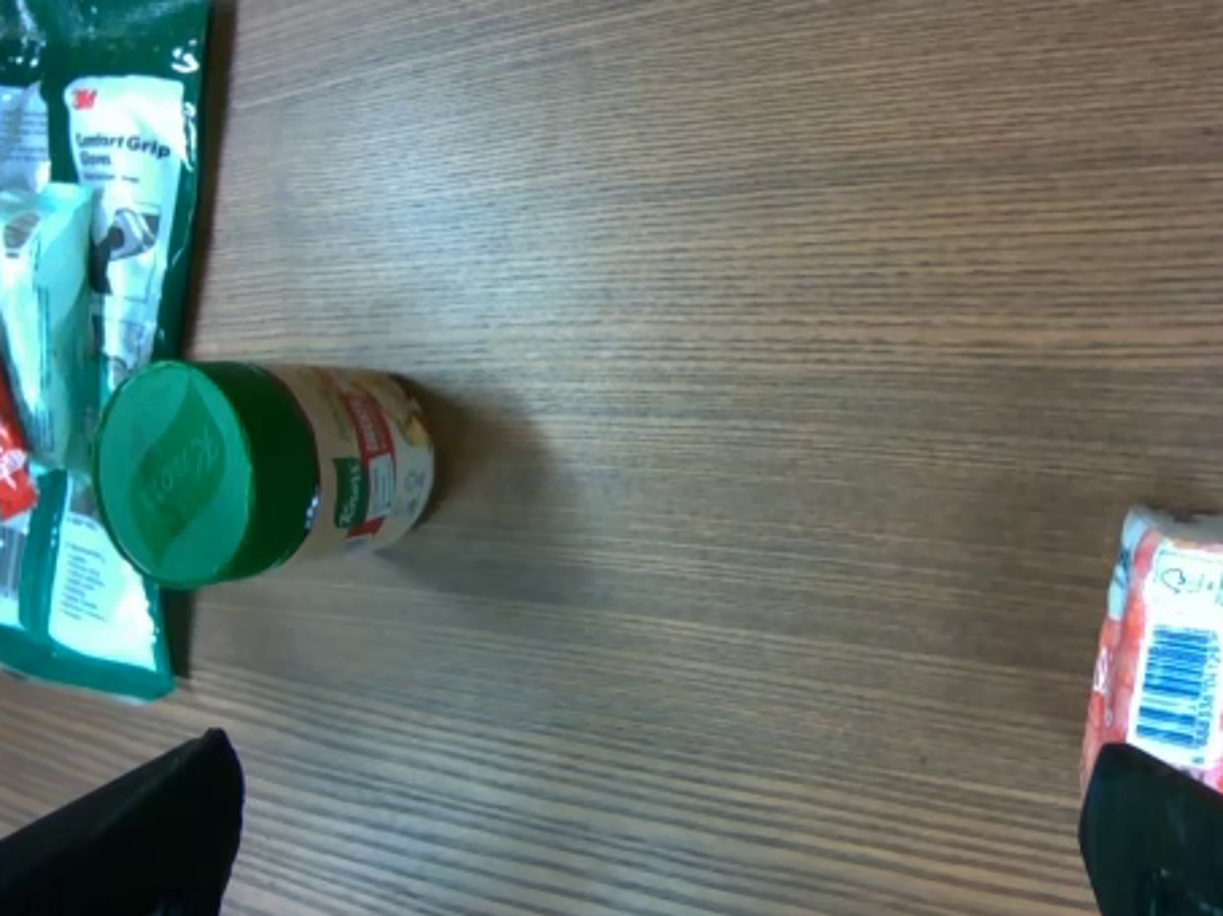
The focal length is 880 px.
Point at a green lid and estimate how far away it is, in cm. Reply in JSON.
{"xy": [206, 448], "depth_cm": 24.1}
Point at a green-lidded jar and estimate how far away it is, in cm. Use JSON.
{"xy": [259, 467], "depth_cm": 23.7}
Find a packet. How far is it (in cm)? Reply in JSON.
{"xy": [92, 44], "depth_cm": 35.1}
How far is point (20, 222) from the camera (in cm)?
34.1
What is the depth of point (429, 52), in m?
0.302
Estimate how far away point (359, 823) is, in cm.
33.9
